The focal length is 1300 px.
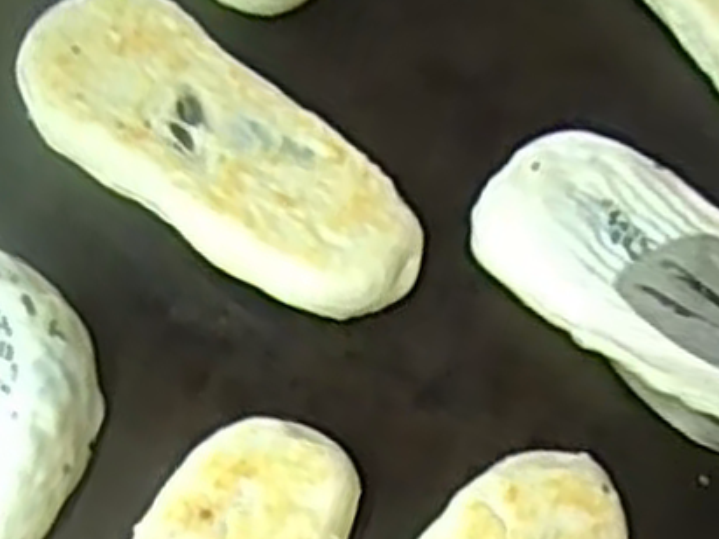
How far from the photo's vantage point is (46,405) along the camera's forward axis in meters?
0.388

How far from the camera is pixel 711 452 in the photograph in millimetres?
418

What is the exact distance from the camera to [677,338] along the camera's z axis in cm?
39.7

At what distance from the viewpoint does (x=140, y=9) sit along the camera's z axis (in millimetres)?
469

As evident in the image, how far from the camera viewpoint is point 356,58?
19.03 inches

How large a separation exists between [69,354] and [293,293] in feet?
0.248

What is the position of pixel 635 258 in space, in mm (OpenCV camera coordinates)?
(88, -3, 430)

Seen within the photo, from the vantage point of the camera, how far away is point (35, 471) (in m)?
0.381

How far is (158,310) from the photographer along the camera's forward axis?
43.4 cm

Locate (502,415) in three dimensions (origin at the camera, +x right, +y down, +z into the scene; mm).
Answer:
(46, 48, 423)

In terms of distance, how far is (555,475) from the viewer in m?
0.388

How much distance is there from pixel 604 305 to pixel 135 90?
0.174 meters

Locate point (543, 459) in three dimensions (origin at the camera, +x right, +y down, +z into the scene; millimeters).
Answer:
(55, 58, 393)

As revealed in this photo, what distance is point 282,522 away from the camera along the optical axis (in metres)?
0.377
